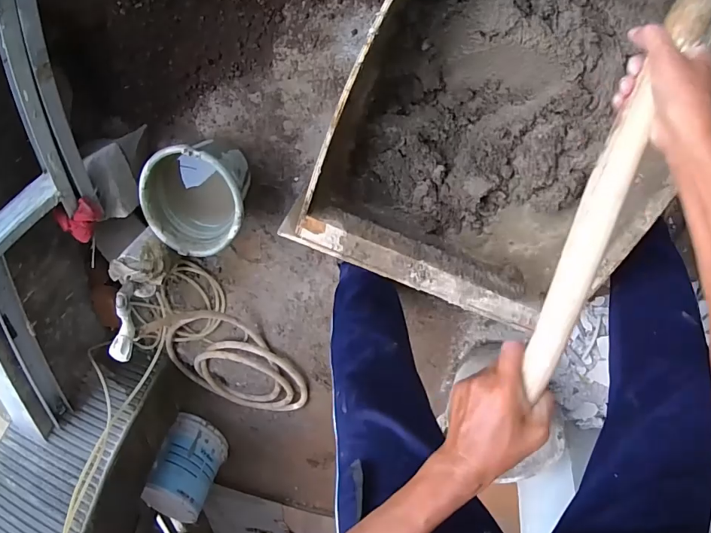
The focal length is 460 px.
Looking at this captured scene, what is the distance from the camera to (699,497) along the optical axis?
0.368 meters

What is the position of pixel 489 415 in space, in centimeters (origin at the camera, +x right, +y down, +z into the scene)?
(11.2, 12.8, 37.1)

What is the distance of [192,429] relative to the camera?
165.5cm

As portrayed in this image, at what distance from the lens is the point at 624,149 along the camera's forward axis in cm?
33.4

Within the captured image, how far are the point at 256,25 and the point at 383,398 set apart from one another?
0.738m

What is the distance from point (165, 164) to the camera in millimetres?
941

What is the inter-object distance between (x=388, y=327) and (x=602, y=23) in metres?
0.637

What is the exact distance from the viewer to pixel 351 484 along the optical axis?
559mm

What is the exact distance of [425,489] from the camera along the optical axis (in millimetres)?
383

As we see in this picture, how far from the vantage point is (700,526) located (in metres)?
0.345

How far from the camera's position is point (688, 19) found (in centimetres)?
27.9

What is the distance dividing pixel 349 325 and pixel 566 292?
0.512 meters

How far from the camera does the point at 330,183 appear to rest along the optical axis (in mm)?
823

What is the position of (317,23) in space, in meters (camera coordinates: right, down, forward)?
(-0.097, -0.470, 0.814)

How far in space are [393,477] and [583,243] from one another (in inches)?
14.60

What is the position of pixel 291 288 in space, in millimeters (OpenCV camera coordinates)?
(-166, 54, 1189)

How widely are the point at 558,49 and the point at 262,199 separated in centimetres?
70.4
